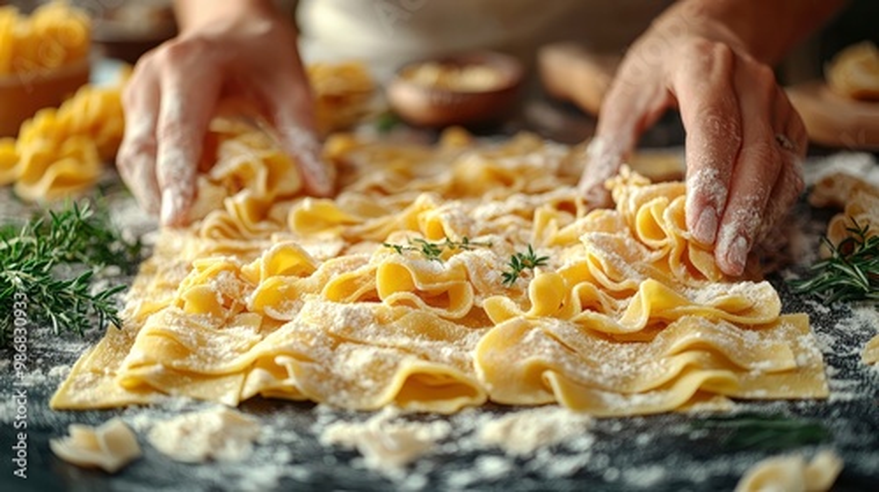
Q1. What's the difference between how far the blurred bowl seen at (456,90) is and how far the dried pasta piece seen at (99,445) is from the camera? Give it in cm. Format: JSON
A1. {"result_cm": 45.0}

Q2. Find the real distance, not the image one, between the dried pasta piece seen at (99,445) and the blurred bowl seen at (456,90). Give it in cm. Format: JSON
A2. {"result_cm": 51.8}

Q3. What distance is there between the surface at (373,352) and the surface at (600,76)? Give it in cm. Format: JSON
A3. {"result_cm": 45.8}

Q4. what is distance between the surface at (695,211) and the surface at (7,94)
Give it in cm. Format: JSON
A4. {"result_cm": 52.0}

